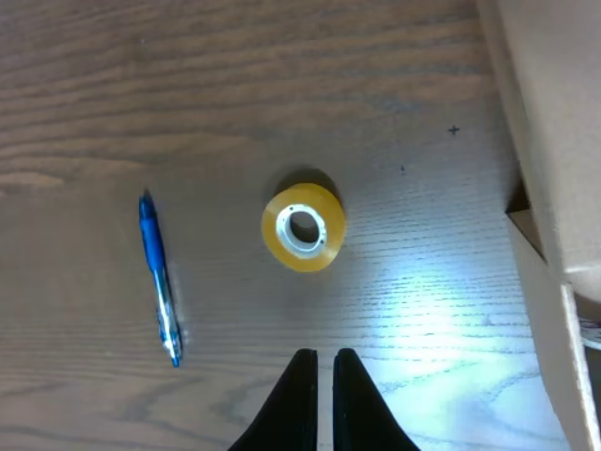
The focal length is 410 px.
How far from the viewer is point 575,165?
0.152 metres

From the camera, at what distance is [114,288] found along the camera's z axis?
0.343 m

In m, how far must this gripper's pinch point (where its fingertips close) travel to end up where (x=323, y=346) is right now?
0.222

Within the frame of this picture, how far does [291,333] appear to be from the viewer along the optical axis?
313 millimetres

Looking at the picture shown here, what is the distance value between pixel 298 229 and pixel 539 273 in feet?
0.493

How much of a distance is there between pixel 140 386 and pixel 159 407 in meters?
0.026

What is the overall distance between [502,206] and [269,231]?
14.8 centimetres

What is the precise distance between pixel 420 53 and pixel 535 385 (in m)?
0.236

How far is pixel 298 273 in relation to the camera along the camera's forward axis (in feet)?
0.967

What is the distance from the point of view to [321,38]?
9.58 inches

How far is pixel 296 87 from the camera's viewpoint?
256 millimetres

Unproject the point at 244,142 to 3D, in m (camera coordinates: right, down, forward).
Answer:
(-0.037, -0.056, 0.275)

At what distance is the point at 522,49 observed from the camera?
156 mm

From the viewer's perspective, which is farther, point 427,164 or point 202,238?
point 202,238

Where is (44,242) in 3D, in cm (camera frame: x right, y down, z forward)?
(-21.2, 1.4, 34.6)

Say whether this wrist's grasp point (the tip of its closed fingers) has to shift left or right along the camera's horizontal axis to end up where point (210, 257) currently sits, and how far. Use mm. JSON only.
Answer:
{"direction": "left", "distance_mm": 71}

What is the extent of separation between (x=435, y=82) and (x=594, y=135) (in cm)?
10.4

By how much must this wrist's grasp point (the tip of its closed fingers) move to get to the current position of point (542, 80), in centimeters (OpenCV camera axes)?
(9.1, -9.1, 5.9)

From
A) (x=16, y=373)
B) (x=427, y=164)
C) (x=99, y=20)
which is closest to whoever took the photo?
(x=427, y=164)

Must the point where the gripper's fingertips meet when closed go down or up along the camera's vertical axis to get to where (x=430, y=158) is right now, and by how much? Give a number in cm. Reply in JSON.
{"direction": "up", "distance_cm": 7.5}

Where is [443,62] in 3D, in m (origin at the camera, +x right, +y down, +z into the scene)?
(0.083, -0.094, 0.230)

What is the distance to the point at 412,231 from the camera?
0.265 metres

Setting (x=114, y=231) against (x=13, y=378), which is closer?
(x=114, y=231)

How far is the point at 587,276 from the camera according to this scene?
0.243 metres

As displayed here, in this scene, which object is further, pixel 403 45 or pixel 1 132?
pixel 1 132

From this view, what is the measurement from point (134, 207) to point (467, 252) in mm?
242

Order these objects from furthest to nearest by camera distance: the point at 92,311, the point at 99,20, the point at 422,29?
the point at 92,311, the point at 99,20, the point at 422,29
